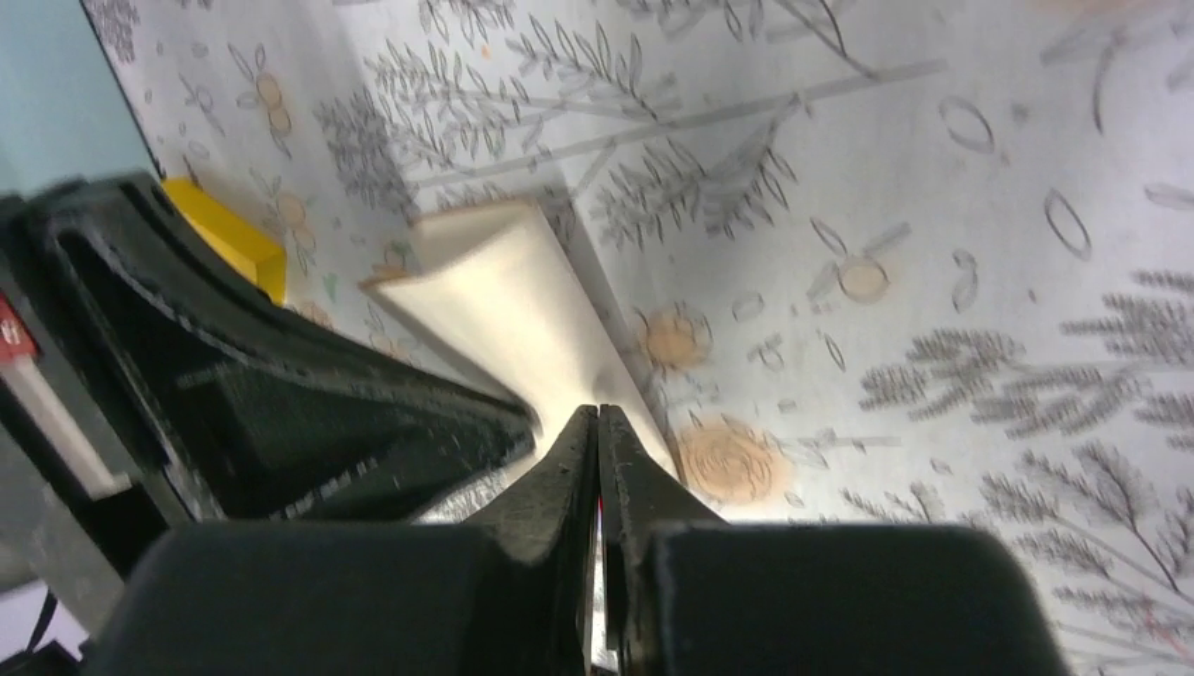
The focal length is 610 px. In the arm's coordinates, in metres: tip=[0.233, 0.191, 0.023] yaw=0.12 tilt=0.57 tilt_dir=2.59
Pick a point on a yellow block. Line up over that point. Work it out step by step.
Yellow block: at (251, 252)
Going straight down, the gripper lands at: (633, 378)
Error right in the image ≈ -0.136 m
Error up in the image ≈ 0.017 m
Image right, in the arm's axes = (cos(yaw), sin(yaw)) = (cos(0.12), sin(0.12)) = (0.993, 0.120)
Image up, in the arm's axes = (-sin(yaw), cos(yaw)) = (-0.120, 0.993)
Move = error right × image right + error up × image up = -0.136 × (0.993, 0.120) + 0.017 × (-0.120, 0.993) = (-0.137, 0.001) m
Target = tip + move = (0.233, 0.191) + (-0.137, 0.001) = (0.096, 0.192) m
Length of the move = √((-0.137)² + 0.001²) = 0.137 m
Lined up already (within 0.02 m)? 0.137 ≥ 0.02, so no
